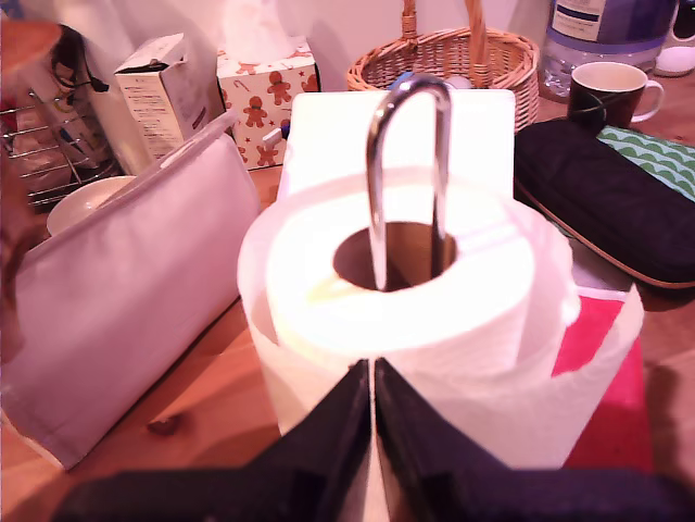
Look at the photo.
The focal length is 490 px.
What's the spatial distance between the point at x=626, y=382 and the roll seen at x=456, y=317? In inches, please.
About 11.1 inches apart.
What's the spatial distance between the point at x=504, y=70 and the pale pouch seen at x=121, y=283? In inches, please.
About 19.4 inches apart.
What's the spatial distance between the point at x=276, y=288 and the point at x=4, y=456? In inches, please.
About 13.2 inches apart.
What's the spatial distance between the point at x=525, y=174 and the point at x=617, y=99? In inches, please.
About 6.2 inches apart.
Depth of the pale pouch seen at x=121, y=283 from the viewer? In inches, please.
14.0 inches or so.
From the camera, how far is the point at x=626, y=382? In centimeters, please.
The camera is 36.3 centimeters from the point at x=626, y=382.
